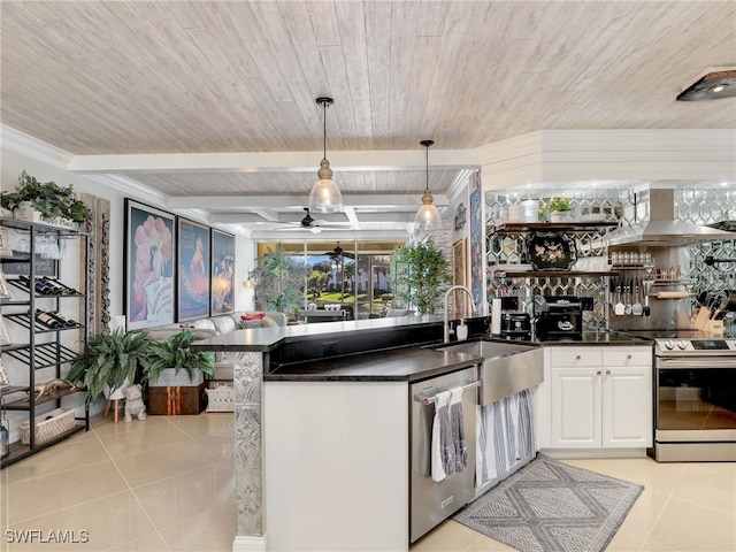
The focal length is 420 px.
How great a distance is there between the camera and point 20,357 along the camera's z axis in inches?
144

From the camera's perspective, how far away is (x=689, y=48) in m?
2.34

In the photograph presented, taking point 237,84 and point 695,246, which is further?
point 695,246

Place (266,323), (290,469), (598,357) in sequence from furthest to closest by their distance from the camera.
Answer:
(266,323) > (598,357) > (290,469)

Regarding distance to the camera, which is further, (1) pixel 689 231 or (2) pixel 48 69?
(1) pixel 689 231

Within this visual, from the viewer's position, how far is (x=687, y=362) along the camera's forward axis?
3215mm

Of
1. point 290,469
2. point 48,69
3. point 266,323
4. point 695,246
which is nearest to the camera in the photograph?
point 290,469

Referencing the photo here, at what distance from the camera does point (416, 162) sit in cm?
401

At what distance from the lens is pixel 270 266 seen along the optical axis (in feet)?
32.2

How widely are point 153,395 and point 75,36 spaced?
349 centimetres

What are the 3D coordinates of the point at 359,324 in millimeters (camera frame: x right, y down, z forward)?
(-62, 351, 2988)

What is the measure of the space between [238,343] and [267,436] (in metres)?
0.49

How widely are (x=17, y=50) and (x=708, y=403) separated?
517 centimetres

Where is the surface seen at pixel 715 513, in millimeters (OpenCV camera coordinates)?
(2102, 1435, 2516)

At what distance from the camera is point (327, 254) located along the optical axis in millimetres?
10023

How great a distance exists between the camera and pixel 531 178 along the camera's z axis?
3699mm

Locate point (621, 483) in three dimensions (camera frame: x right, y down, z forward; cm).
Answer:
(176, 144, 289)

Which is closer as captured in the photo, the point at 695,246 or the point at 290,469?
the point at 290,469

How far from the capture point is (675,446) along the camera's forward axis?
3232 millimetres

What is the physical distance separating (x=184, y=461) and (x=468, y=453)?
222 centimetres

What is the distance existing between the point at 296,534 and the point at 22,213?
335 centimetres

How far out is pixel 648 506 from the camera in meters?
2.60

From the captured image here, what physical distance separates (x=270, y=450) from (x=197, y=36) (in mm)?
2183
